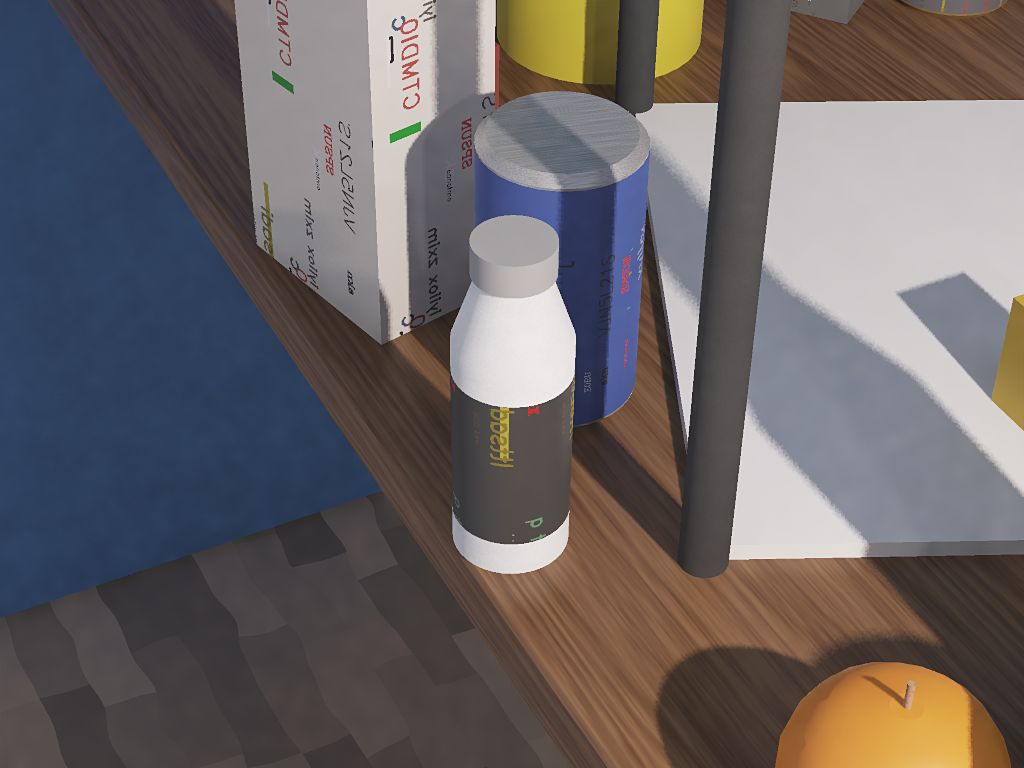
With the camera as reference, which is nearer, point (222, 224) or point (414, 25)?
point (414, 25)

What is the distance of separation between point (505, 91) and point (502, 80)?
1.1cm

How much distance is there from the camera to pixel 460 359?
66.1cm

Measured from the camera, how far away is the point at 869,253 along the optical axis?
860 mm

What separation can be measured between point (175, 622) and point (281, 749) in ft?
0.622

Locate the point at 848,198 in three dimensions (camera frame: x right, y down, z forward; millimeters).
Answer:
(156, -86, 894)

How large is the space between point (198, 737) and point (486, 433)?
1.109 m

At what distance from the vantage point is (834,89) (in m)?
0.984

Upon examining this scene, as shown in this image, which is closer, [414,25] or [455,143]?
[414,25]

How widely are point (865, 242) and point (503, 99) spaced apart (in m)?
0.211

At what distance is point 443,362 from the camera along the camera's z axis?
0.809 meters

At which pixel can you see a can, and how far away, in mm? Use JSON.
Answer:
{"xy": [592, 214], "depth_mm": 708}

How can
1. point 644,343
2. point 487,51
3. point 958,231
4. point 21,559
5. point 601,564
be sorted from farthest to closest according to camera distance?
point 21,559
point 958,231
point 644,343
point 487,51
point 601,564

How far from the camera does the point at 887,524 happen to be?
725 millimetres

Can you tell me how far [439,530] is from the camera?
0.736m

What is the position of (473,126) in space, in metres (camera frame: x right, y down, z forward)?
(-0.016, -0.105, 0.786)

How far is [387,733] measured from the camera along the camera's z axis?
1.713 m

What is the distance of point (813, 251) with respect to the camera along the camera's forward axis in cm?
86.1
